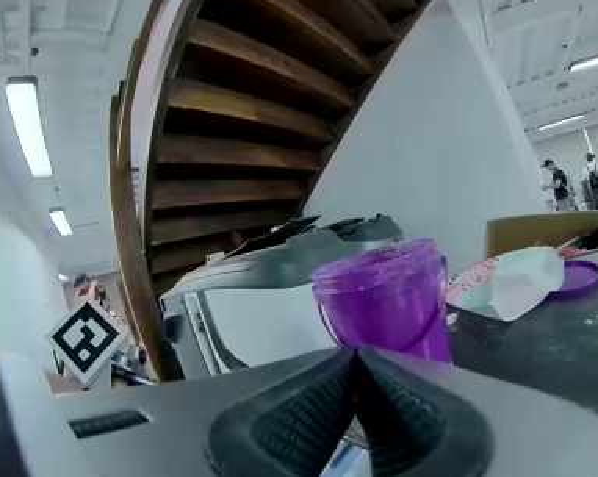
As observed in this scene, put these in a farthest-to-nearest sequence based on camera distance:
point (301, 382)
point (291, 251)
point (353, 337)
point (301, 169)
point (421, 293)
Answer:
point (301, 169) > point (291, 251) > point (353, 337) > point (421, 293) > point (301, 382)

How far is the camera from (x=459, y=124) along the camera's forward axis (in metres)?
1.137

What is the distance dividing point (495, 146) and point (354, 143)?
0.984m

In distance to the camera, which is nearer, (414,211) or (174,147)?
(174,147)

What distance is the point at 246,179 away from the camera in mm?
1726

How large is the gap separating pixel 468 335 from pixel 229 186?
1.611 meters

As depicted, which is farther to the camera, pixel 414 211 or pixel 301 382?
pixel 414 211

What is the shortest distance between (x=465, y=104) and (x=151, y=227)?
2029mm

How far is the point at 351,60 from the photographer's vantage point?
4.119ft

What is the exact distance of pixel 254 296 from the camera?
57.1 cm

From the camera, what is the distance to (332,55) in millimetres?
1207

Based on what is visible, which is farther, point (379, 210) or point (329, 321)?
point (379, 210)

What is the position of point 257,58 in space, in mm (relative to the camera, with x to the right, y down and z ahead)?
(-243, -861, 1005)

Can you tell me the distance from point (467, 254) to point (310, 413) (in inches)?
61.55

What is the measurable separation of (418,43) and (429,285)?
1.804 m

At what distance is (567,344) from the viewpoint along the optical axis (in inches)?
5.94

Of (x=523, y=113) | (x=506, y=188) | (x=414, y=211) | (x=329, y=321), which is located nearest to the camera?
(x=329, y=321)

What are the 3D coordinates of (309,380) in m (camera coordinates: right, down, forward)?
(0.002, 0.049, 0.075)

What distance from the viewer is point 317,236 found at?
0.715 metres

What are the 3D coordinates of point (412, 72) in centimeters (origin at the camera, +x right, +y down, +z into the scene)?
(70.6, -113.6, 125.7)

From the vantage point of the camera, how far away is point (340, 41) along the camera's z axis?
1.149m

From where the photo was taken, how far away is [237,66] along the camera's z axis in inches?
39.36

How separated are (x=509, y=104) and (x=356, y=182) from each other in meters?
1.363
